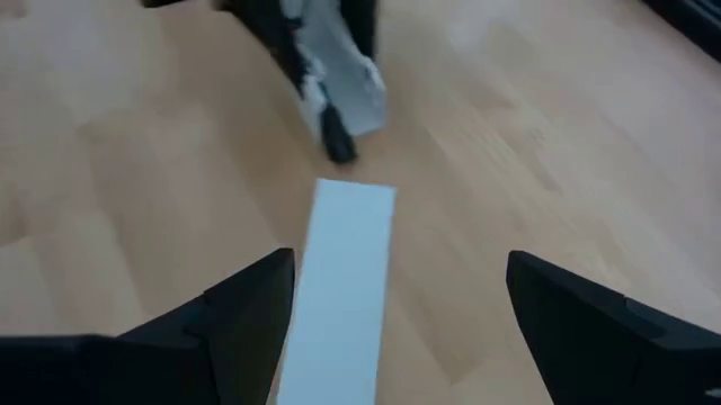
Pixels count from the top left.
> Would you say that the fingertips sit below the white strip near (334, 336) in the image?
no
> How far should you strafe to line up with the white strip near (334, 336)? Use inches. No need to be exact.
1 in to the left
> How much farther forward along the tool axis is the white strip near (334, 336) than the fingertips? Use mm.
~72 mm
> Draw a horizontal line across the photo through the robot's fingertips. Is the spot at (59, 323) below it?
yes
